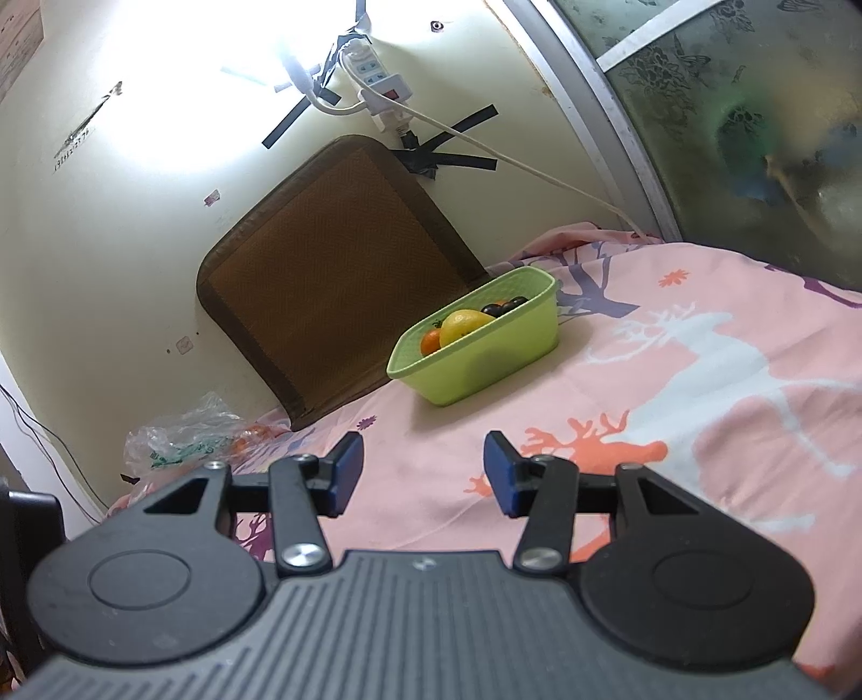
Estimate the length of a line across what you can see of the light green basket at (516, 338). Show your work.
Real size ≈ 15.2 cm
Edge pixels: (404, 382), (555, 296)
Size in the image = √((555 - 404)² + (382 - 296)²) = 174 px
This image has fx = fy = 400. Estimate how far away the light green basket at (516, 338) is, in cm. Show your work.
Distance = focal length · real size / size in the image = 400 · 15.2 / 174 = 34.9 cm
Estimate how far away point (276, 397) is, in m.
0.66
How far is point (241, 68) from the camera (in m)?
0.50
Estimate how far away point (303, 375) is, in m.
0.64
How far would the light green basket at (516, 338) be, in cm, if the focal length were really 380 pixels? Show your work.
Distance = focal length · real size / size in the image = 380 · 15.2 / 174 = 33.2 cm
